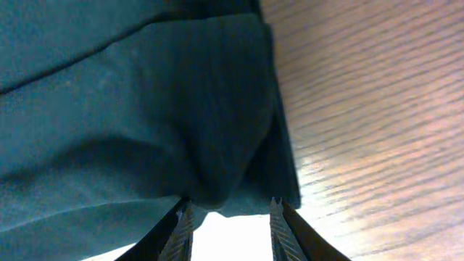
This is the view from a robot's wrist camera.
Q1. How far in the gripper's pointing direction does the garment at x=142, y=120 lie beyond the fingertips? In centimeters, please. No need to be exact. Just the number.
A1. 3

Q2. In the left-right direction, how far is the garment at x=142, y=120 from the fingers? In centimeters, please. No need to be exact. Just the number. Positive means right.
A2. -4

